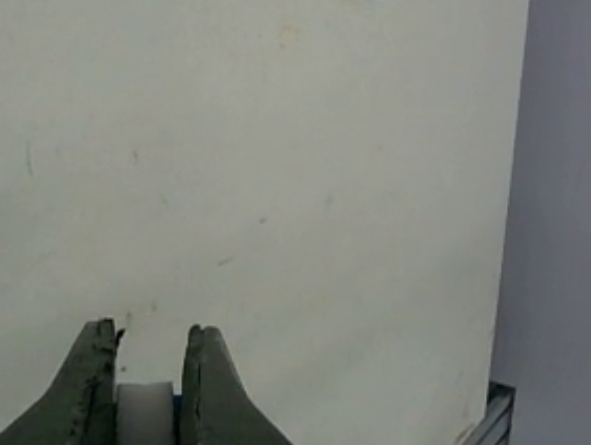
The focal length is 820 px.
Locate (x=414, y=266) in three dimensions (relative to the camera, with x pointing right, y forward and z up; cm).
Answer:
(7.9, 56.4, -2.9)

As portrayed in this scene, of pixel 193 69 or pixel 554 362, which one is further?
pixel 554 362

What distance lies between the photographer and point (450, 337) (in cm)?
65.8

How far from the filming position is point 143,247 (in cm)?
31.9

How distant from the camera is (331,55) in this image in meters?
0.413

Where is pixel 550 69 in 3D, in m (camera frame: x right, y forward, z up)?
(0.215, 0.713, 0.131)

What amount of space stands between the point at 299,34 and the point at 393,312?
23.0cm

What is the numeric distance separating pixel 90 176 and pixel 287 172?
132 mm

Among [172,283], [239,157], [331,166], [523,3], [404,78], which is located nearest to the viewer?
[172,283]

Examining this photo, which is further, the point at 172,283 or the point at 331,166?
the point at 331,166

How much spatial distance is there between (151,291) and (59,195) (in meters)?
0.069

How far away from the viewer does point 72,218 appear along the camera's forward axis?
0.283m

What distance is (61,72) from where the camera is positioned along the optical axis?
265mm

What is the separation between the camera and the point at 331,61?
415mm

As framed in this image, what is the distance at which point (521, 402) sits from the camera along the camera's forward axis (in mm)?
816

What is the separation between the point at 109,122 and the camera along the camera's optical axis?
29.0 cm

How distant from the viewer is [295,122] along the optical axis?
0.398 m

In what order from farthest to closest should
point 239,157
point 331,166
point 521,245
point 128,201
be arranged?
point 521,245, point 331,166, point 239,157, point 128,201

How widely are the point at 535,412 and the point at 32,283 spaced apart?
64.6 centimetres

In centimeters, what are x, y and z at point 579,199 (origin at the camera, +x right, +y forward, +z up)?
(24.4, 73.1, 2.1)

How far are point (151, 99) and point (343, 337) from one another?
0.234m

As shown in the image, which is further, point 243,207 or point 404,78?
point 404,78
